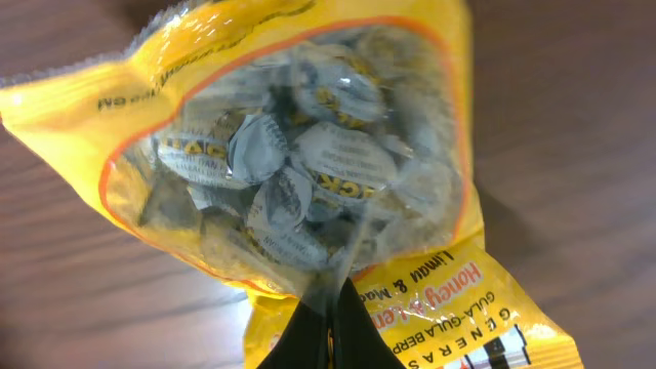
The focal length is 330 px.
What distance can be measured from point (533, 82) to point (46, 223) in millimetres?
184

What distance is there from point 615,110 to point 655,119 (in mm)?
13

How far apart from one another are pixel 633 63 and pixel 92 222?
19.5 cm

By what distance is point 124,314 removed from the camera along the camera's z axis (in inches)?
5.49

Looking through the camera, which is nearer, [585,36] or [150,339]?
[585,36]

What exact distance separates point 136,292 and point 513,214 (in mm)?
150

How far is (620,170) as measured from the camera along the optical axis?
0.368 ft

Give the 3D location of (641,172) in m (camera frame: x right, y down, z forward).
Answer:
(0.108, -0.003, 0.112)

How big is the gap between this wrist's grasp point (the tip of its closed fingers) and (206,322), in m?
0.070

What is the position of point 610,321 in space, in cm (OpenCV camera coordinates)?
(11.1, 5.4, 12.8)

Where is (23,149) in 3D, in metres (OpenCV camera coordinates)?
(-0.111, -0.012, 0.121)

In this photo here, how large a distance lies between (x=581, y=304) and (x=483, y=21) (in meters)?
0.112

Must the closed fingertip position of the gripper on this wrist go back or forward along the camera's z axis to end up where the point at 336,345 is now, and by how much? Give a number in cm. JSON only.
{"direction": "back", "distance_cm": 3.1}

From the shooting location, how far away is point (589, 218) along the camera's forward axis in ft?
0.385

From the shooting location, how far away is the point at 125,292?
136 mm

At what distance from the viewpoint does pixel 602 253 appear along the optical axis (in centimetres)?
12.1

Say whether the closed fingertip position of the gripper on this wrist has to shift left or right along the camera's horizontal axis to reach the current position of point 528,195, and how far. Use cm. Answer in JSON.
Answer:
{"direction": "right", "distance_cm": 7.2}

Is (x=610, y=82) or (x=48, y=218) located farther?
(x=48, y=218)

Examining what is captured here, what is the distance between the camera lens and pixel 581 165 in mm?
112

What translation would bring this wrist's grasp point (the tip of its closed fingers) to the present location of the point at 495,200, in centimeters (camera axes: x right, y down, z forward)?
(6.1, -2.9, 2.2)

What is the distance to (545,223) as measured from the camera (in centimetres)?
11.9

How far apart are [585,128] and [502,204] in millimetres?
36

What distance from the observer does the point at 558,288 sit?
12.6cm

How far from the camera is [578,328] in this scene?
130 mm
